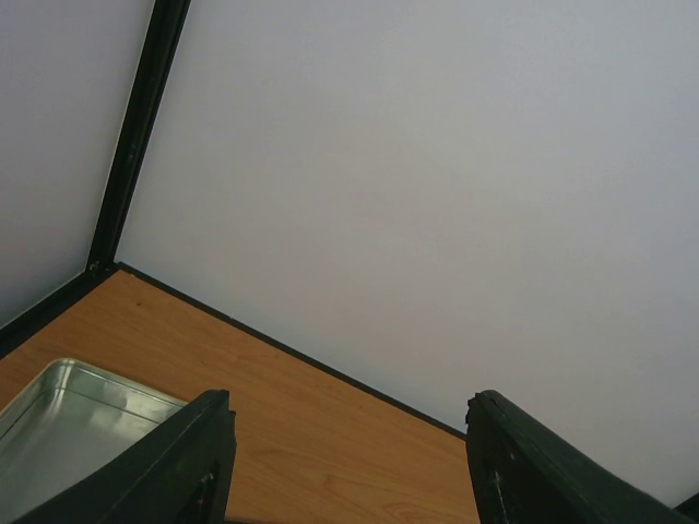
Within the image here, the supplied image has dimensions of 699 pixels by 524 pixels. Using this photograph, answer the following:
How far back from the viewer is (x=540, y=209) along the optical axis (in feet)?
2.00

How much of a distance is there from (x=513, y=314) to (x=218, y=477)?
67.5 centimetres

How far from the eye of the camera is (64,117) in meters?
0.47

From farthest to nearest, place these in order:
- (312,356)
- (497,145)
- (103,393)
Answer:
(312,356), (497,145), (103,393)

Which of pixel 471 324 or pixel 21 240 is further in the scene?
pixel 471 324

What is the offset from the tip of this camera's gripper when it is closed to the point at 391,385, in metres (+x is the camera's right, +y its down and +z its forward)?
(0.082, 0.191, 0.691)

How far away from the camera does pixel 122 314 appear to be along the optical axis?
621 mm

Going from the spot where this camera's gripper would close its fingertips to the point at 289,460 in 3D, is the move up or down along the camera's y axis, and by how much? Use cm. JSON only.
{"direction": "down", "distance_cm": 22.6}

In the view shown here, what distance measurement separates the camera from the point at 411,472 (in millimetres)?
649

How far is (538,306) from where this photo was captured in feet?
2.23

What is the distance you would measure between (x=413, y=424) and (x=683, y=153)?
1.857 ft

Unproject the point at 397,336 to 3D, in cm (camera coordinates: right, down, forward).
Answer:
(8.7, 12.6, 73.4)

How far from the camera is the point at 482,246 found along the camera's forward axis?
2.110 ft

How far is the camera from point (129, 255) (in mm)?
723

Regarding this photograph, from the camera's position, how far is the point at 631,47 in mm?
508

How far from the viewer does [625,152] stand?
0.56 metres

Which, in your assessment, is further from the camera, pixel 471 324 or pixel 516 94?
pixel 471 324

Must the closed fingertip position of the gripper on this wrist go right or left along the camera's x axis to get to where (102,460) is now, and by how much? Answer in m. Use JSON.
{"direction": "left", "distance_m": 0.266}

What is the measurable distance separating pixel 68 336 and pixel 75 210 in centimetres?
17.4

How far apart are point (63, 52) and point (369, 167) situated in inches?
14.69

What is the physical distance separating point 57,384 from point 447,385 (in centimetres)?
59.4

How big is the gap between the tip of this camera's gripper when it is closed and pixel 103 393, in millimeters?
495

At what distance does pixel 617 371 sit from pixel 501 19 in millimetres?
591

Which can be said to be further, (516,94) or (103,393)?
(516,94)

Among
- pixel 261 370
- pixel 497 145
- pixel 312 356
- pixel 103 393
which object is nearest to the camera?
pixel 103 393

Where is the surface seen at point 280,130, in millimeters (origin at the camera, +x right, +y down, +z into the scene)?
(-93, -187, 599)

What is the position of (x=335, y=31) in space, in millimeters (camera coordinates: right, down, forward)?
(-13, -293, 536)
